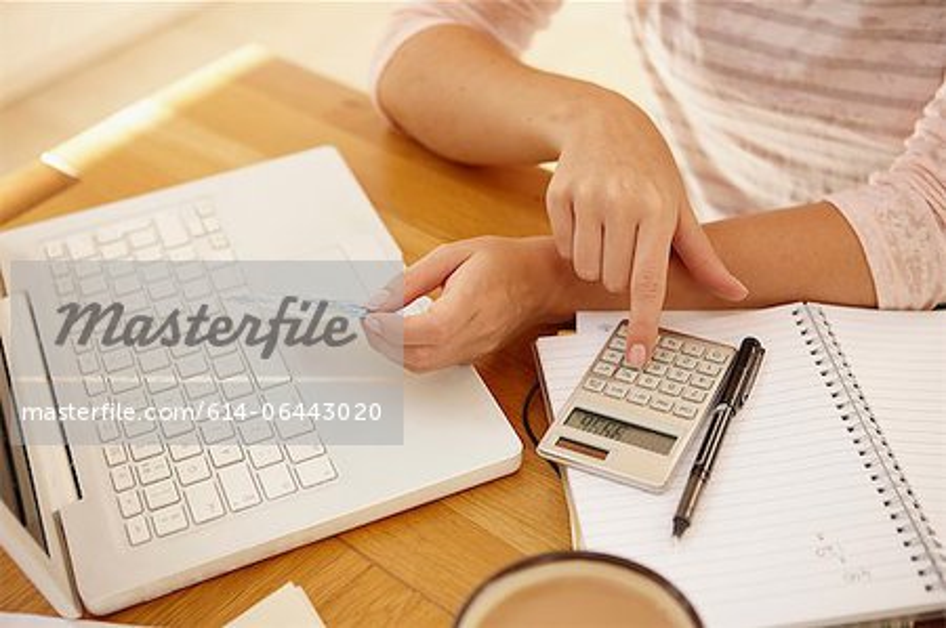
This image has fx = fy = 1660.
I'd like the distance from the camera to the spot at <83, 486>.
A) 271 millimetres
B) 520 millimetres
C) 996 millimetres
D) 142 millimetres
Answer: C
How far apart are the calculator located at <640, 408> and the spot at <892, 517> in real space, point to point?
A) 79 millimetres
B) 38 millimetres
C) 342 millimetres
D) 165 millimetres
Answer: D
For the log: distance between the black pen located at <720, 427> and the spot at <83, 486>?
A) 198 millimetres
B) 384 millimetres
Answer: B
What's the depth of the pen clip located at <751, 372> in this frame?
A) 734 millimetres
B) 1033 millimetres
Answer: B
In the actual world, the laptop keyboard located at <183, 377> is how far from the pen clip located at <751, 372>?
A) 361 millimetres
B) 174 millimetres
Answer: A
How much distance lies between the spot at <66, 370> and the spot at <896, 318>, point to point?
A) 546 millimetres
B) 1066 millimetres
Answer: A
